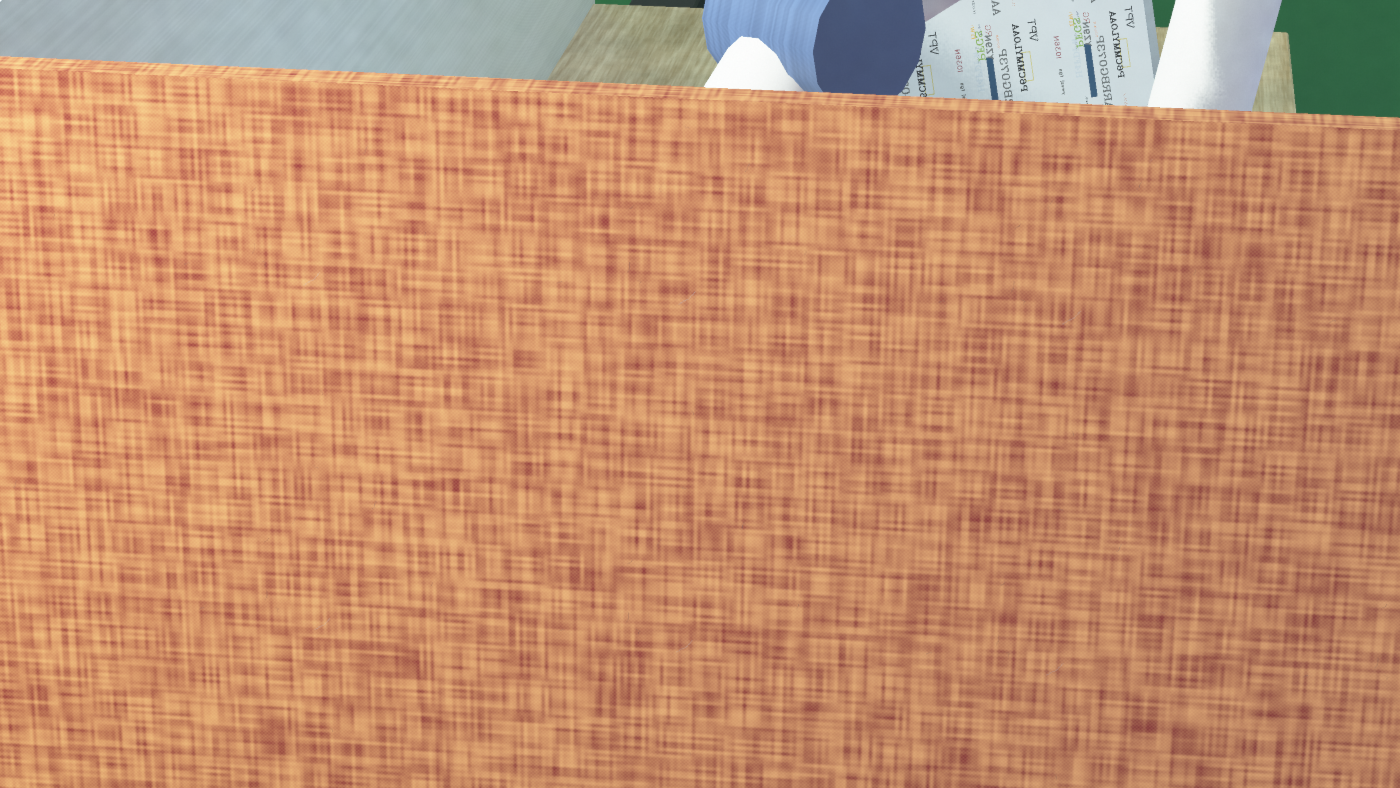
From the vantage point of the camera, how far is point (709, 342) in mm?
1665

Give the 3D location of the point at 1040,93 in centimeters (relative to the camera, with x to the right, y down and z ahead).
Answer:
(28.1, -24.8, 296.6)

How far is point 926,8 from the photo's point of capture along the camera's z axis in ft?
6.329

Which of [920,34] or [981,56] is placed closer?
[920,34]

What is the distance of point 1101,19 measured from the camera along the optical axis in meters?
2.992

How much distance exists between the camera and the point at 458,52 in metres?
2.922

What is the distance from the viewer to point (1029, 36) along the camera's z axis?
2.961m

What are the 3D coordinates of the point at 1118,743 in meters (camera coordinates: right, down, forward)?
(0.199, 0.166, 1.710)

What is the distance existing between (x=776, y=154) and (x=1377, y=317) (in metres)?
0.281

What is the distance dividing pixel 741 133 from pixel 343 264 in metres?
0.199

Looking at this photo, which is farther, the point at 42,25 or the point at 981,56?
the point at 981,56

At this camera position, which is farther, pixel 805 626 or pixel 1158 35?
pixel 1158 35

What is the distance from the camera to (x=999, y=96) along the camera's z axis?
116.08 inches

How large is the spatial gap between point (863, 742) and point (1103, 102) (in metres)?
1.355

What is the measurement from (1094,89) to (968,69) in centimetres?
12.2

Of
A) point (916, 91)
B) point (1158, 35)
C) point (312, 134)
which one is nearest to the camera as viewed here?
point (312, 134)

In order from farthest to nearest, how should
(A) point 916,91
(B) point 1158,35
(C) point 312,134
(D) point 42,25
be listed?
(B) point 1158,35
(A) point 916,91
(D) point 42,25
(C) point 312,134

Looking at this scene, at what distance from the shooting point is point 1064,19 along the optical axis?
297.6 cm

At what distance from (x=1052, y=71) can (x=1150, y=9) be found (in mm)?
112

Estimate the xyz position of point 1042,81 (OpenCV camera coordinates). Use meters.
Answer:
(0.283, -0.258, 2.967)

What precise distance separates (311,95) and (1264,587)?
0.497 meters

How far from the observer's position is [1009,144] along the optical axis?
5.292 feet

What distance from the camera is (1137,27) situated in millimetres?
3008
